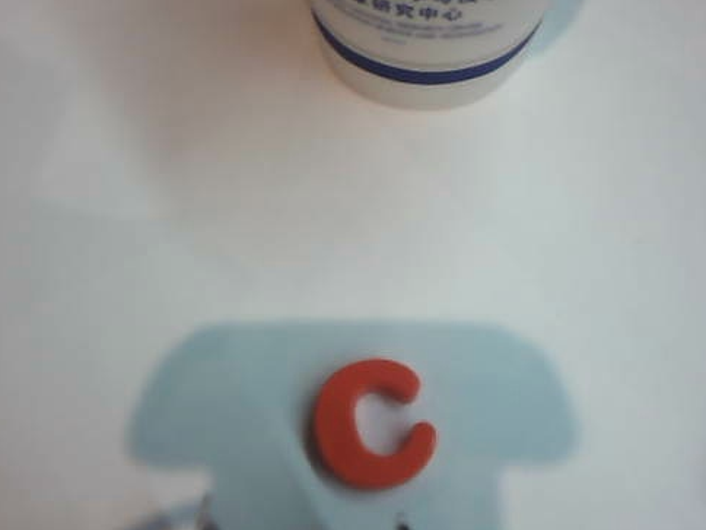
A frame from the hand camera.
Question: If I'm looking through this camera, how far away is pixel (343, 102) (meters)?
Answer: 0.157 m

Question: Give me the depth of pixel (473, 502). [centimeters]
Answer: 12.1 cm

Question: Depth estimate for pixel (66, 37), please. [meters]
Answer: 0.164 m

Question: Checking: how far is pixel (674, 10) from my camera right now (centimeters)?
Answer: 16.7 cm

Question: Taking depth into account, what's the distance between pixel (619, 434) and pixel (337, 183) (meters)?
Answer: 0.078 m

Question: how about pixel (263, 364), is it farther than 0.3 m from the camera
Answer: no

